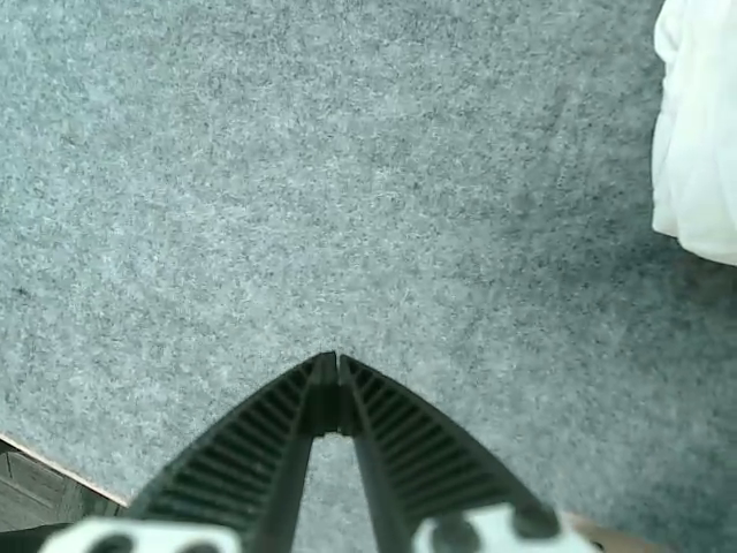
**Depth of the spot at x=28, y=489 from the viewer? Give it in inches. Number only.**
40.5

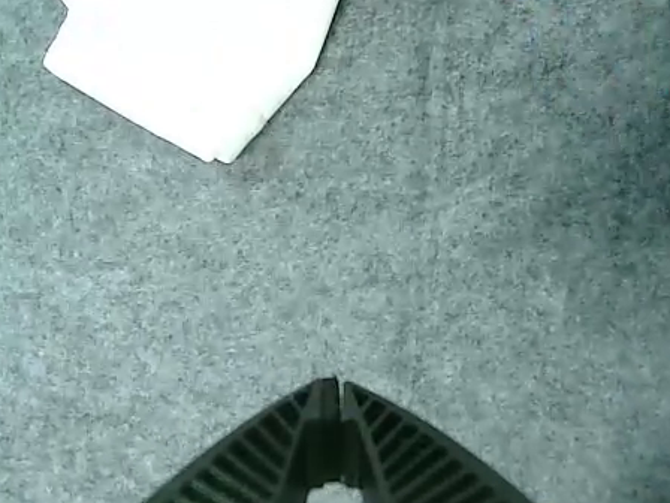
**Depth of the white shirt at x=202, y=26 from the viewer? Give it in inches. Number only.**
9.6

